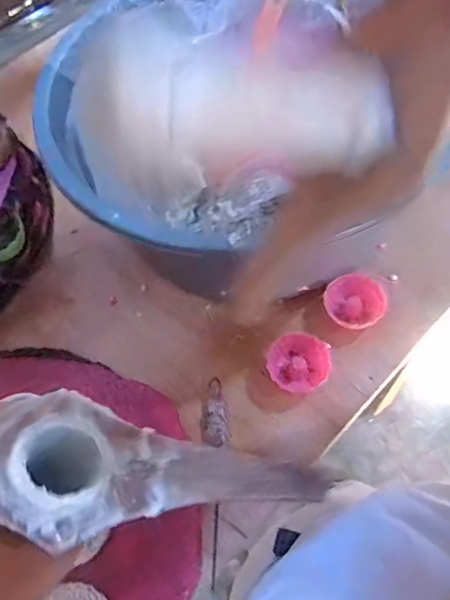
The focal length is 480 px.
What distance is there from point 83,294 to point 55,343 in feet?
0.21

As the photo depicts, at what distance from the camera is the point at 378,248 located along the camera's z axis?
0.56m

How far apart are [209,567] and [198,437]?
0.366ft

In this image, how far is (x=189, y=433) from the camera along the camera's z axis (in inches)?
18.56

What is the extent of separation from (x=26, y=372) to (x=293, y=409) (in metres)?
0.28

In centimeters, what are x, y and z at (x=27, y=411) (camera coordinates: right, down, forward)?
(-9.2, 5.2, 22.5)

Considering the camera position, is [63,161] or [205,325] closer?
[63,161]

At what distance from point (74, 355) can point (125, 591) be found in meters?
0.23

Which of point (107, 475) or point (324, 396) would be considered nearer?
point (107, 475)

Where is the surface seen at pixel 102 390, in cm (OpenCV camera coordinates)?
(-12.3, 9.1, 48.6)

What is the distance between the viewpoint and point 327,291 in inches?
20.64

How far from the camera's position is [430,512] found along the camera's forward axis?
0.28m

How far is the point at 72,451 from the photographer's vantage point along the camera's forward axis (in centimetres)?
22.4

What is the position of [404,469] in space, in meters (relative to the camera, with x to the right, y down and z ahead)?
(0.483, 0.454, 1.292)

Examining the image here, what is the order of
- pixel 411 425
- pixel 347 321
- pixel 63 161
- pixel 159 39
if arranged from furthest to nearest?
pixel 411 425
pixel 347 321
pixel 159 39
pixel 63 161

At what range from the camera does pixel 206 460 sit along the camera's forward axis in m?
0.26

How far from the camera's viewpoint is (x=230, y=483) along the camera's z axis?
259 mm

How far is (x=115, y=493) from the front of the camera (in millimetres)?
223

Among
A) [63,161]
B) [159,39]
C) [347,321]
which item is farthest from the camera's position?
[347,321]

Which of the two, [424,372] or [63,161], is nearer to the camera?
[63,161]

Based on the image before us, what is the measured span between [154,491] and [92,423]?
0.04 m

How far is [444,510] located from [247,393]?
0.788ft

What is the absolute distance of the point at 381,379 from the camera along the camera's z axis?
484mm
